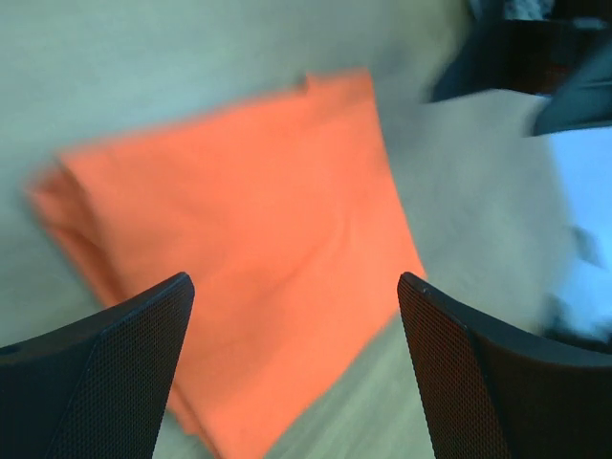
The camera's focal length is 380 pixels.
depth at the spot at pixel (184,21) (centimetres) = 24.4
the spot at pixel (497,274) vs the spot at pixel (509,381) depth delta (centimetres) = 46.1
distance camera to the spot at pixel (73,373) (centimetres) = 7.5
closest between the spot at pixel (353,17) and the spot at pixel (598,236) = spot at pixel (353,17)
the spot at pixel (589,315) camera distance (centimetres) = 82.7
